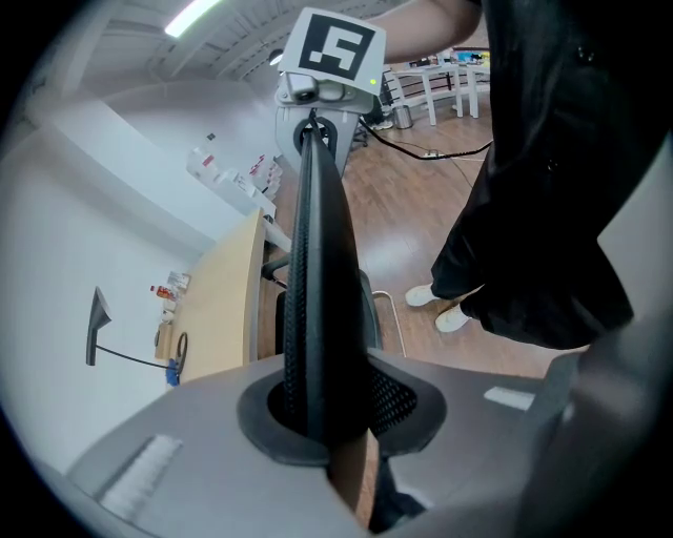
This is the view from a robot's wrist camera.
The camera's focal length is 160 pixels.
1. I want to know how far pixel column 283, row 193 is from the camera.
7.8 feet
2. Which is nearer in depth, pixel column 203, row 174 or pixel column 269, row 141?
pixel column 203, row 174
3. From pixel column 437, row 149, how far is pixel column 203, row 174?
8.6 feet
4. Pixel column 353, row 203 closer than 4 feet to the lens?
no
5. What's the distance to pixel column 346, row 189 from the camera position?
5.3 feet
